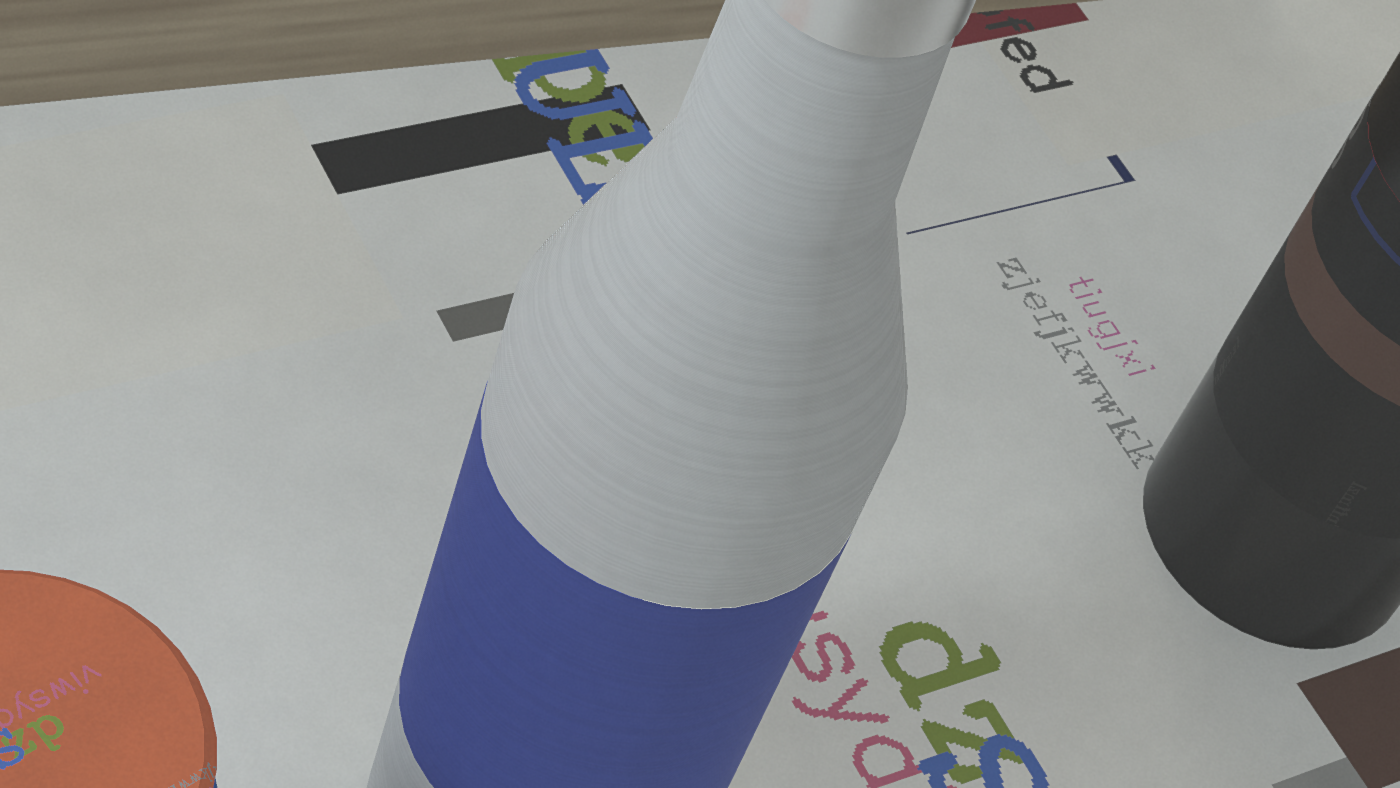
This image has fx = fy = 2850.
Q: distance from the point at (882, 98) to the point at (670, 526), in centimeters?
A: 7.5 centimetres
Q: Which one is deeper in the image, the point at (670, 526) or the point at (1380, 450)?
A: The point at (1380, 450)
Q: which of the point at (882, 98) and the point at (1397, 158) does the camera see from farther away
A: The point at (1397, 158)
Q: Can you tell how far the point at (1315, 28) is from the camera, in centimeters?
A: 72.2 centimetres
